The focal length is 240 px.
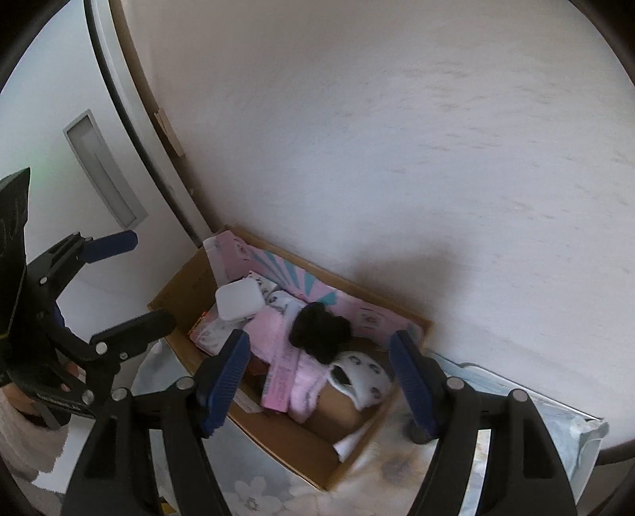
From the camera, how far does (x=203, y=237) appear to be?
37.7 centimetres

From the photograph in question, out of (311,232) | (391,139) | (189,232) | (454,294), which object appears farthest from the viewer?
(189,232)

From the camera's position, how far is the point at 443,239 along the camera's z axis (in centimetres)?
15.1

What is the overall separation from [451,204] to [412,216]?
0.103ft

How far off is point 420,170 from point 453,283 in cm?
9.3

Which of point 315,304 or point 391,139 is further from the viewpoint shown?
point 315,304

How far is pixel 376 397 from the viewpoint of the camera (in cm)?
21.4

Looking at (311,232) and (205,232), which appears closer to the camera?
(311,232)

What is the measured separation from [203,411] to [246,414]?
164mm

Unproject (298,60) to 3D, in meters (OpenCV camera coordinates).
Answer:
(-0.012, -0.132, 0.114)

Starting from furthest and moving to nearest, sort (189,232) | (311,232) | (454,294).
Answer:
(189,232), (311,232), (454,294)

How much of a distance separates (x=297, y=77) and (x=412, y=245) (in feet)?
0.479

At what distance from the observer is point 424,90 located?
92mm

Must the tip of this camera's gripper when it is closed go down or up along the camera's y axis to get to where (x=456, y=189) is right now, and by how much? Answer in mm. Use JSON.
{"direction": "up", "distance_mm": 82}

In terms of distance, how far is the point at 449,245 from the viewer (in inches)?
5.91

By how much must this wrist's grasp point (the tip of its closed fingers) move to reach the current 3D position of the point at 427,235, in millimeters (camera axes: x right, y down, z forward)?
(76, -58, 29)

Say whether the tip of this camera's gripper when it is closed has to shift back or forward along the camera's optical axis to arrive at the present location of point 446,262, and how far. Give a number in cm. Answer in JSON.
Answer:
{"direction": "forward", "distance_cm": 3.3}

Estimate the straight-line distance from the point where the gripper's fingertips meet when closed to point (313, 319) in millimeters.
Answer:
121

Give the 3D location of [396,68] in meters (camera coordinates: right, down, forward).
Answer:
(0.041, -0.103, 0.090)

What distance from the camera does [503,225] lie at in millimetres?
112

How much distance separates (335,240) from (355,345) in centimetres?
12.7

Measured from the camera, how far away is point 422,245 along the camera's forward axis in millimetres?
166

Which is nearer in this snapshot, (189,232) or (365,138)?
(365,138)

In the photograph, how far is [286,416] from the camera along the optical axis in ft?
0.790

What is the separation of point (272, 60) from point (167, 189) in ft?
0.884

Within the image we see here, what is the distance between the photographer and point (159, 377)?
0.317 metres

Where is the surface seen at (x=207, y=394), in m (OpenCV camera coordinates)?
(-0.036, 0.042, 0.066)
